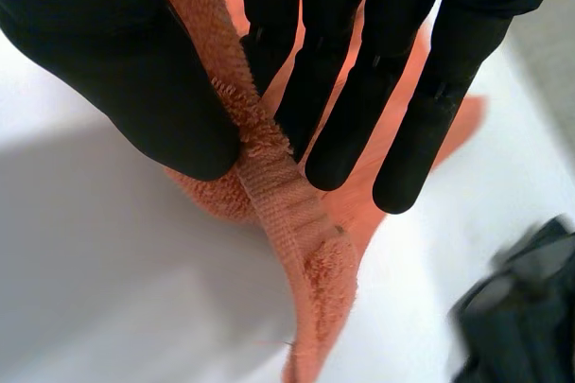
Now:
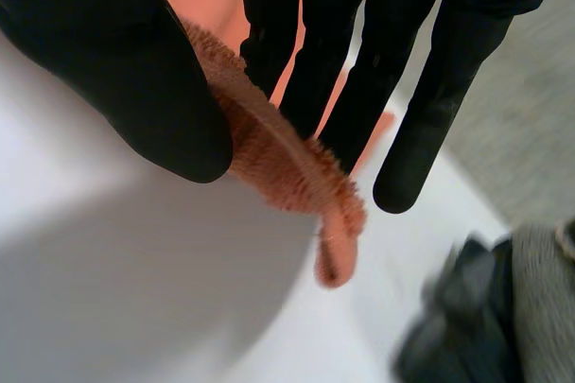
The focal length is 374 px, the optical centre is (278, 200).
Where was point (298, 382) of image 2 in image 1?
[374, 300]
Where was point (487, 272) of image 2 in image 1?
[564, 252]
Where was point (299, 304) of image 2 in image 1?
[385, 240]
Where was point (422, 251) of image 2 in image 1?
[502, 219]
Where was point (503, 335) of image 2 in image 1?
[563, 307]
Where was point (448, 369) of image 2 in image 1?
[504, 321]
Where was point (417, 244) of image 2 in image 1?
[499, 212]
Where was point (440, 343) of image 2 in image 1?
[501, 301]
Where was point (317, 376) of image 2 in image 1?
[389, 300]
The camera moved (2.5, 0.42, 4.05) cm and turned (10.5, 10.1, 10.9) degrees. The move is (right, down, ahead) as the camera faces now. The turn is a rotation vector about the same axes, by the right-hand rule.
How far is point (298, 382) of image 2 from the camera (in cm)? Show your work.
In image 1: (374, 300)
Lens distortion: small
Corrected for the turn = (374, 300) rotated by (-10.5, -10.1, -10.9) degrees = (334, 358)
Parallax in x = 334 − 298 = 36 px
Pixels from centre = 334 − 278 = 56 px
Depth = (focal length × move right − pixels from centre × move ahead) ÷ parallax = (374 × 2.5 − 56 × 4.05) ÷ 36 = (935 − 226.8) ÷ 36 = 708.2 ÷ 36 = 19.7 cm
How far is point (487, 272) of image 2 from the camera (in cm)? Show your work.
In image 1: (564, 252)
Lens distortion: small
Corrected for the turn = (564, 252) rotated by (-10.5, -10.1, -10.9) degrees = (488, 269)
Parallax in y = 269 − 272 = -3 px, too small to triangulate
Estimated depth ≈ 26.6 cm
